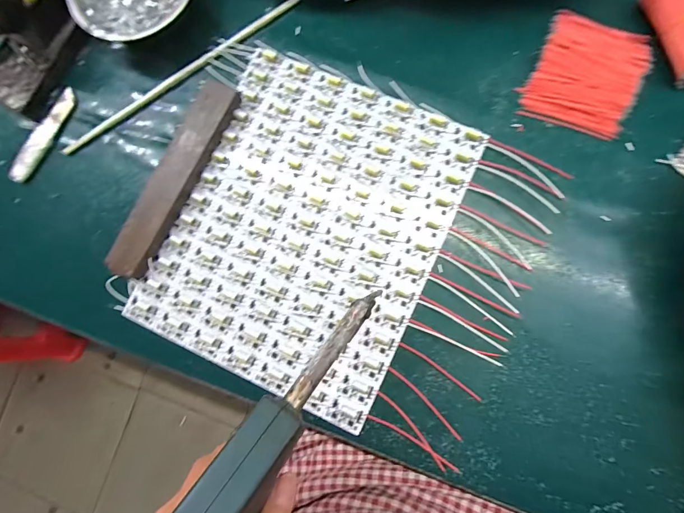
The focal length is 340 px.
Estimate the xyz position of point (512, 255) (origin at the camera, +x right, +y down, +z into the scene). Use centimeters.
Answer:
(14.8, -0.1, 29.7)

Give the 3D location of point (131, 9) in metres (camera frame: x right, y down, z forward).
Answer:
(-0.215, -0.252, 0.349)

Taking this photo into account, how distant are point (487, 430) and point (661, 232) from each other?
224mm

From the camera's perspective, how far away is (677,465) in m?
0.271

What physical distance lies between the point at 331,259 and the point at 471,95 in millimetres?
202

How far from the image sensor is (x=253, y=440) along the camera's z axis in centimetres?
17.4

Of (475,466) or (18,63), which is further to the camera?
(18,63)

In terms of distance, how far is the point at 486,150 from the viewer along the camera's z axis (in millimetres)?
312

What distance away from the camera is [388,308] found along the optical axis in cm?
30.3

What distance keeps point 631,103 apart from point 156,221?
431mm

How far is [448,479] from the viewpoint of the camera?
28.0 cm

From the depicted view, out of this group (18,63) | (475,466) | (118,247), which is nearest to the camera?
(475,466)

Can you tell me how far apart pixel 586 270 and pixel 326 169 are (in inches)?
9.64

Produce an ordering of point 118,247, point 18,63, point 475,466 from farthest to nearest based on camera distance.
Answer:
point 18,63, point 118,247, point 475,466

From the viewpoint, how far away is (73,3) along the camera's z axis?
1.044 ft

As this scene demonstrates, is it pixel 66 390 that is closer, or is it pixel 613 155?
pixel 613 155

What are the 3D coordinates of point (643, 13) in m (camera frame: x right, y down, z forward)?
(0.268, -0.216, 0.304)

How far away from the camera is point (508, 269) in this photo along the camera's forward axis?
0.979 feet

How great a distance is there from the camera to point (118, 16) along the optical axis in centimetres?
34.7

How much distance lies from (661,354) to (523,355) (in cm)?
10.9

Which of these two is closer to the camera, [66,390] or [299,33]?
[299,33]

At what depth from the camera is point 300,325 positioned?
0.998ft

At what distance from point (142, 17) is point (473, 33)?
0.331 metres
